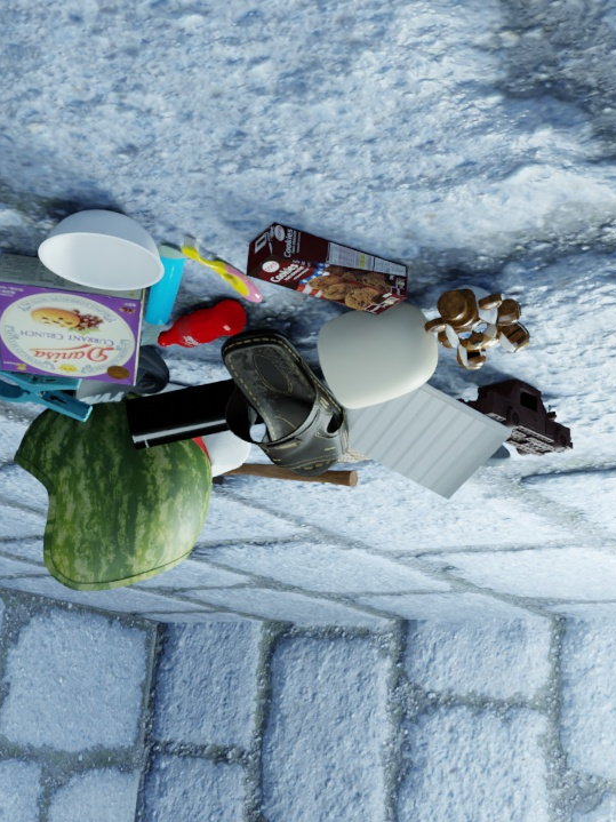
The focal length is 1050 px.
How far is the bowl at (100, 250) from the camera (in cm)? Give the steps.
Opposite edges: (37, 249), (163, 269)
Actual size ≈ 11.3 cm
Apparent size = sqrt((163 - 37)^2 + (269 - 249)^2) = 128 px
Depth = focal length * actual size / apparent size = 1050 * 11.3 / 128 = 92.7 cm
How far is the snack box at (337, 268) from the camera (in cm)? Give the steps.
Opposite edges: (248, 245), (406, 296)
Actual size ≈ 15.2 cm
Apparent size = sqrt((406 - 248)^2 + (296 - 245)^2) = 166 px
Depth = focal length * actual size / apparent size = 1050 * 15.2 / 166 = 96.1 cm
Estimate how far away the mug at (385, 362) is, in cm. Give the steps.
Opposite edges: (324, 378), (437, 340)
Actual size ≈ 12.0 cm
Apparent size = sqrt((437 - 324)^2 + (378 - 340)^2) = 119 px
Depth = focal length * actual size / apparent size = 1050 * 12.0 / 119 = 105.9 cm
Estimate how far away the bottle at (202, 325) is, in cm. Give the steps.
Opposite edges: (158, 343), (245, 310)
Actual size ≈ 9.9 cm
Apparent size = sqrt((245 - 158)^2 + (343 - 310)^2) = 93 px
Depth = focal length * actual size / apparent size = 1050 * 9.9 / 93 = 111.8 cm
